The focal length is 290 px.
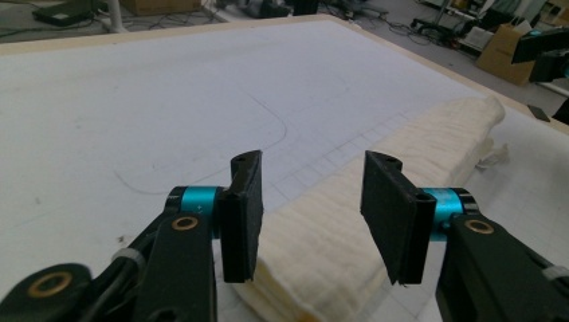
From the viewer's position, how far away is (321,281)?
0.469 feet

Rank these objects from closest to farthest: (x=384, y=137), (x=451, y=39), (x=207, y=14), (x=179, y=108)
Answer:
(x=179, y=108), (x=384, y=137), (x=207, y=14), (x=451, y=39)

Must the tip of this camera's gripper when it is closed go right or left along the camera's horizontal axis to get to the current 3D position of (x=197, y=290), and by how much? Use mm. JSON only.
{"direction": "left", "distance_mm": 24}

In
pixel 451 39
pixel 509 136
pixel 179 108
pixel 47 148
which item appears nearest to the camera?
pixel 47 148

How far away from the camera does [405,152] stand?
9.34 inches

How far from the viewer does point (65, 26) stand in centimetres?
168.7

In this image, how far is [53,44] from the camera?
0.30 m

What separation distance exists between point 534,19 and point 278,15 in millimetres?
2593

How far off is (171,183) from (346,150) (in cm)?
14.9

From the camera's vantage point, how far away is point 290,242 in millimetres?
159

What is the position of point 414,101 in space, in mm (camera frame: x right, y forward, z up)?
(162, 364, 75)

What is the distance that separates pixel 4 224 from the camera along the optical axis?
156mm

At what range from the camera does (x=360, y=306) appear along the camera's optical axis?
143 mm

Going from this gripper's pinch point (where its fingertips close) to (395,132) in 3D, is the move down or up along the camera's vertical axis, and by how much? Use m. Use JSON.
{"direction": "up", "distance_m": 0.035}

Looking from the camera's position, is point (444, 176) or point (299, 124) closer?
point (444, 176)

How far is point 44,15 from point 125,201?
213.8 centimetres

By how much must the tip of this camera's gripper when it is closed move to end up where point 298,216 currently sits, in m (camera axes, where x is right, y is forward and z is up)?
(-0.001, 0.064, -0.026)

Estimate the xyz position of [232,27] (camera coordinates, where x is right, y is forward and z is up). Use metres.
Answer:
(-0.078, 0.438, 0.202)

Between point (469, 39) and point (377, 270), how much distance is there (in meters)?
3.51

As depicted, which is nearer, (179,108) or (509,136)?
(179,108)

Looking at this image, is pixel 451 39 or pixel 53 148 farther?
pixel 451 39

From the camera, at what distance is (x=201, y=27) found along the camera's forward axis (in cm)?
42.0

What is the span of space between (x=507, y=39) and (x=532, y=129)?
274.5cm

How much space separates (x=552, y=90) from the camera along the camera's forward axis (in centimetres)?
255.5

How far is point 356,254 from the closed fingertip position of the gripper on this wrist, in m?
0.07

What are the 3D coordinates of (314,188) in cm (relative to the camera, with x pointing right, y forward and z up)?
(2.1, 20.6, -1.9)

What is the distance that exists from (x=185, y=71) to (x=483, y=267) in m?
0.32
